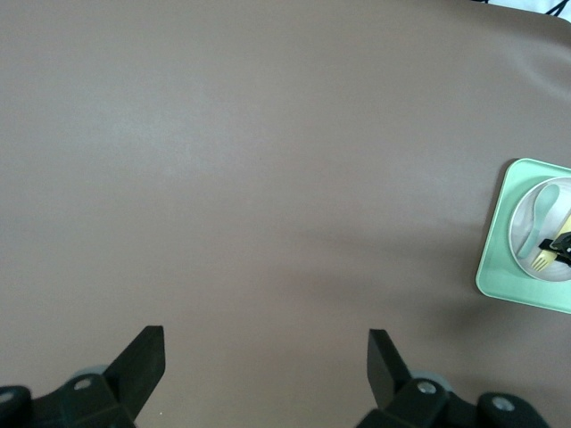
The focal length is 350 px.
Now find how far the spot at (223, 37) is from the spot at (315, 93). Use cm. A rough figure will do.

18 cm

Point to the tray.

(494, 268)

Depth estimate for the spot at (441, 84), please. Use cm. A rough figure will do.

62 cm

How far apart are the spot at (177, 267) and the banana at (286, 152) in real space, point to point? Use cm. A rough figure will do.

Not in view

